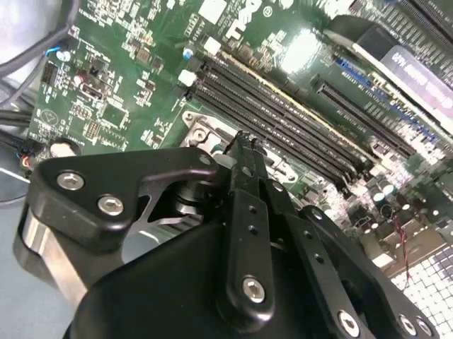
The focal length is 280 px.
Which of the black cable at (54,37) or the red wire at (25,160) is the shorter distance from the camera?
the black cable
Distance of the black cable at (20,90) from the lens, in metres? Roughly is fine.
0.15 m
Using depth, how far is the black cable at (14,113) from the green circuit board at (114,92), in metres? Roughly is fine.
0.09 m
